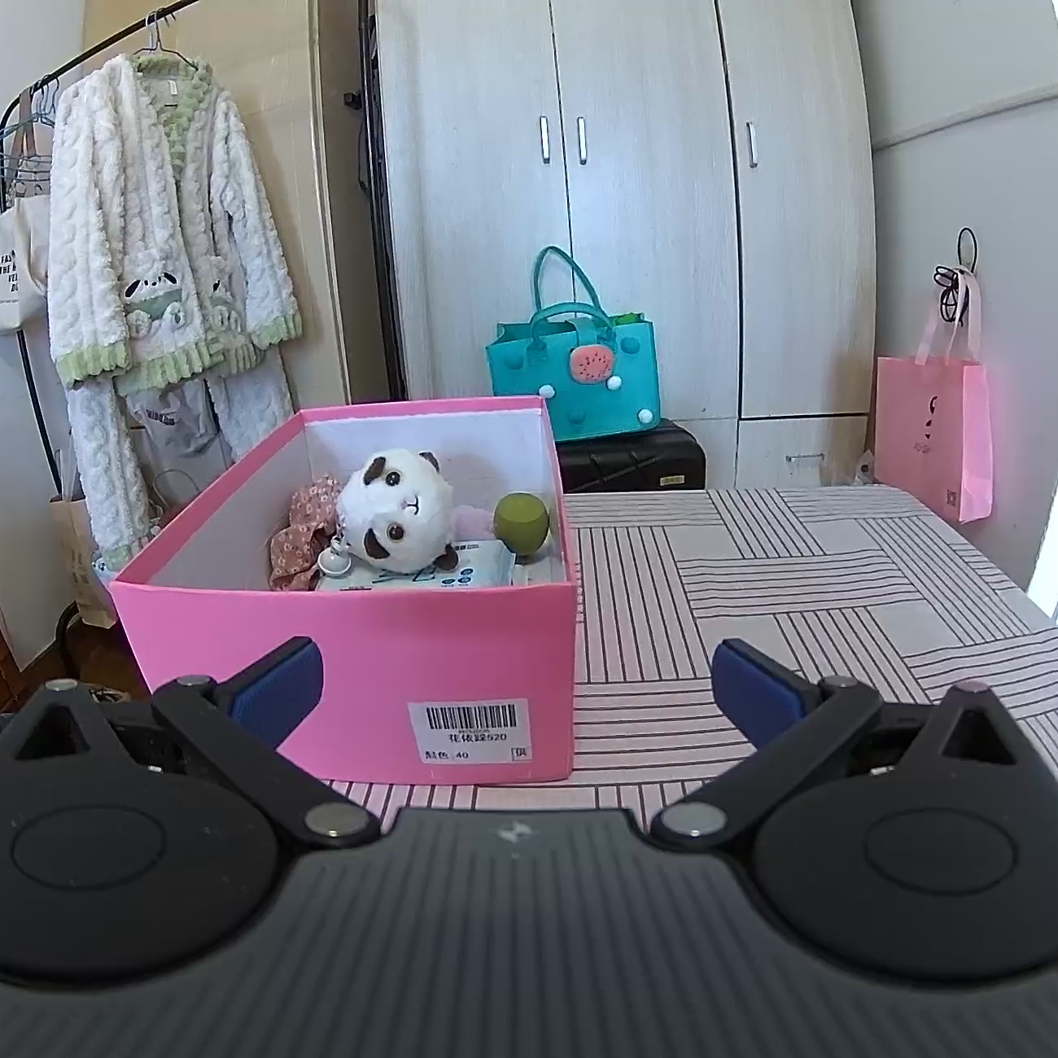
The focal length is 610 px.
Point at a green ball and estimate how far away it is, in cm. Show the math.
Pixel: (518, 516)
Edge pixels: (500, 500), (543, 542)
Apparent size = sqrt((543 - 500)**2 + (542 - 500)**2) = 60 px
Real size ~ 4.3 cm
Depth = focal length * real size / apparent size = 610 * 4.3 / 60 = 43.7 cm
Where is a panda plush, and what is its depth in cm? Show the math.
Pixel: (396, 504)
Edge pixels: (391, 449), (399, 573)
Apparent size = sqrt((399 - 391)**2 + (573 - 449)**2) = 124 px
Real size ~ 7.5 cm
Depth = focal length * real size / apparent size = 610 * 7.5 / 124 = 36.9 cm
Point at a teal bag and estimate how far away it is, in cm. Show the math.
Pixel: (591, 365)
Edge pixels: (529, 322), (659, 419)
Apparent size = sqrt((659 - 529)**2 + (419 - 322)**2) = 162 px
Real size ~ 29.4 cm
Depth = focal length * real size / apparent size = 610 * 29.4 / 162 = 110.7 cm
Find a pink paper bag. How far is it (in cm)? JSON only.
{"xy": [930, 409], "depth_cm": 88.6}
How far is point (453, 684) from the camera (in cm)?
23.4
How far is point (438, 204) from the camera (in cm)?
109.4
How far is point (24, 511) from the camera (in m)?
1.159
